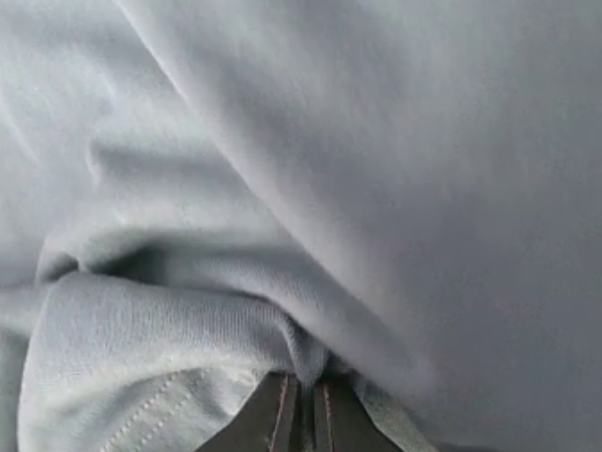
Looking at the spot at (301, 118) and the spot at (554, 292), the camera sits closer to the spot at (554, 292).
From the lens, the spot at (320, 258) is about 0.13 metres away.
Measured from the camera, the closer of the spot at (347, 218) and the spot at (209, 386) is the spot at (347, 218).
